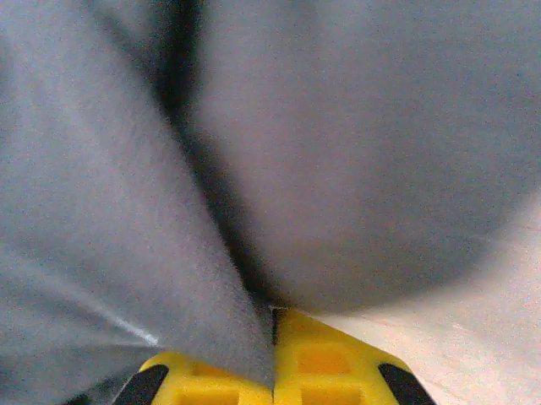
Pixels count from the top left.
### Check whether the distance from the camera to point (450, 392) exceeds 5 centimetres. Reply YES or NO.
YES

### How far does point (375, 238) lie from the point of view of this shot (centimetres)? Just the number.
10.3

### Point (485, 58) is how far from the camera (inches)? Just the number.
3.3

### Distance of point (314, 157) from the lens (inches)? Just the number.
4.2

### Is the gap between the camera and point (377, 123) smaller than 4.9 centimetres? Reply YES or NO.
NO

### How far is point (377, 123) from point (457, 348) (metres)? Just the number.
0.070

